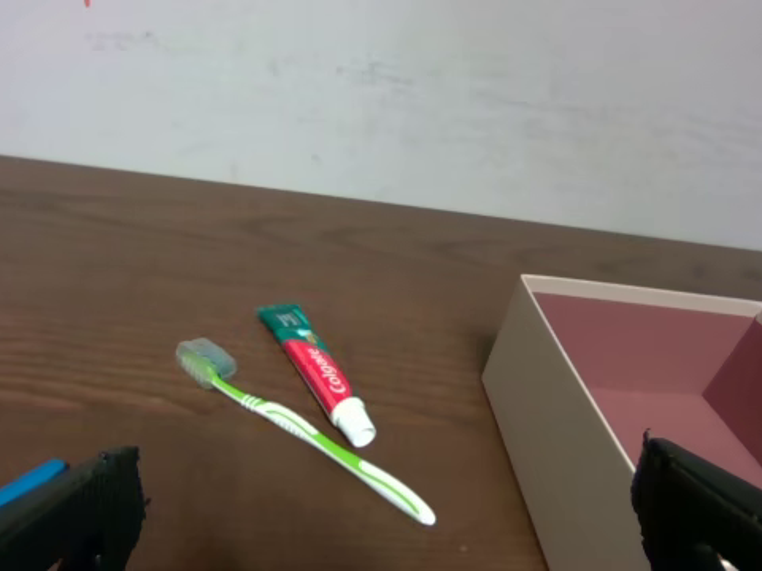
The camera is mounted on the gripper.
<question>How far to go forward till I'm level with the toothbrush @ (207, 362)?
(a) 20 cm
(b) 32 cm</question>
<answer>(a) 20 cm</answer>
<question>Does aligning the hand with the toothbrush involve moving right?
(a) Yes
(b) No</question>
<answer>(b) No</answer>
<question>would 40 cm of forward travel leave the gripper short of the toothpaste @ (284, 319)
(a) Yes
(b) No</question>
<answer>(b) No</answer>
<question>to reach the toothpaste do the jaws go right?
(a) Yes
(b) No</question>
<answer>(b) No</answer>
